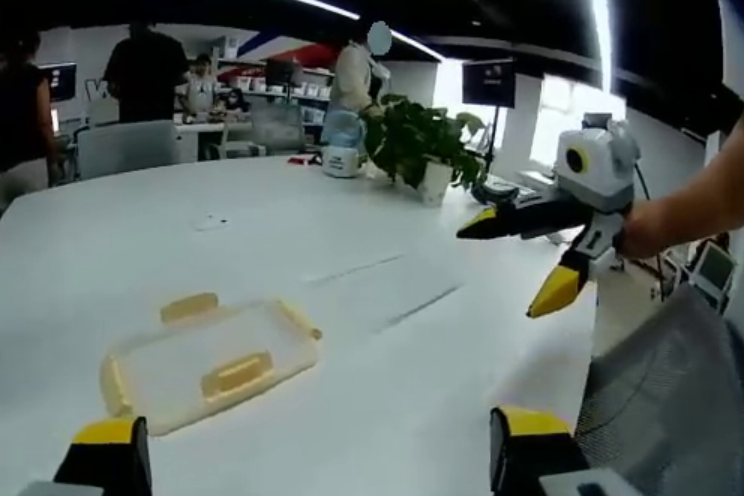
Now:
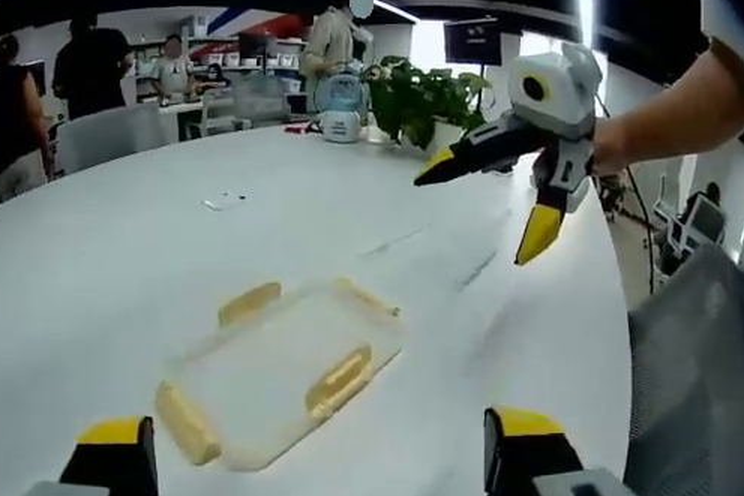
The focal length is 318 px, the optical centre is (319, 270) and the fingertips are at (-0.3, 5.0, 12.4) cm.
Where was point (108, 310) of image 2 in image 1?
[84, 301]
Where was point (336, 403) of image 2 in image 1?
[232, 396]
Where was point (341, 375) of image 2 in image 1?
[235, 372]
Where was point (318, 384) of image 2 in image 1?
[212, 375]
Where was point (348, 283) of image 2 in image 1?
[280, 304]
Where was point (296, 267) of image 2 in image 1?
[243, 285]
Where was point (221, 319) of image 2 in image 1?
[163, 317]
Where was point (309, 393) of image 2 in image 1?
[203, 381]
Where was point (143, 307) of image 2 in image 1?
[111, 302]
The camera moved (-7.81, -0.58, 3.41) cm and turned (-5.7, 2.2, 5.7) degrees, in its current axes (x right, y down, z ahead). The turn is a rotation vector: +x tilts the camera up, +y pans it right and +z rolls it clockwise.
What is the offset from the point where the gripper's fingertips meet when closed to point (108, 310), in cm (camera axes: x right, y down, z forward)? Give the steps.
Same point in image 1: (84, 301)
Lens distortion: too large to triangulate
Estimated depth ≈ 26.5 cm
Right of the camera ≈ -21.1 cm
Down from the camera ≈ 4.0 cm
Offset = (right, down, depth) − fingertips = (-21.1, 4.0, 26.5) − (-0.3, 5.0, 12.4) = (-20.8, -1.0, 14.1) cm
Between the fingers? no
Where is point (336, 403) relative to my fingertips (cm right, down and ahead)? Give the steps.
Same point in image 1: (232, 396)
Lens distortion: too large to triangulate
Estimated depth ≈ 19.3 cm
Right of the camera ≈ 1.1 cm
Down from the camera ≈ 8.6 cm
Offset = (right, down, depth) − fingertips = (1.1, 8.6, 19.3) − (-0.3, 5.0, 12.4) = (1.4, 3.6, 6.9) cm
Between the fingers? no
